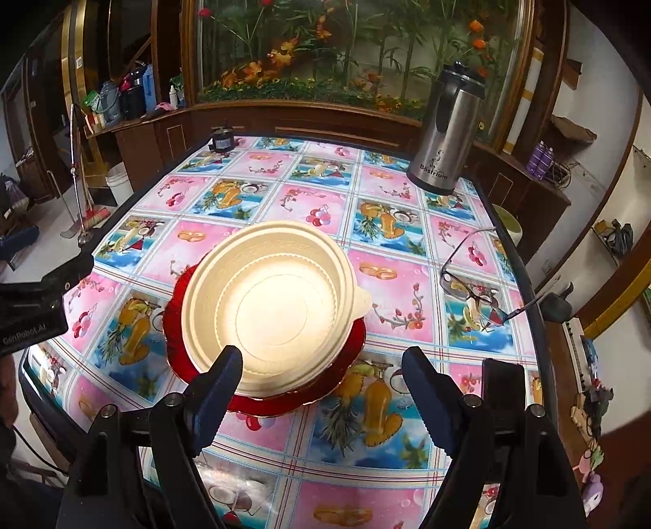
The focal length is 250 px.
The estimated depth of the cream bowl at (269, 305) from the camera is 225 millimetres.
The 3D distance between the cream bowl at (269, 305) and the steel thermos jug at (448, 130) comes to 464 millimetres.
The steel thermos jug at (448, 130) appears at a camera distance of 382 millimetres.
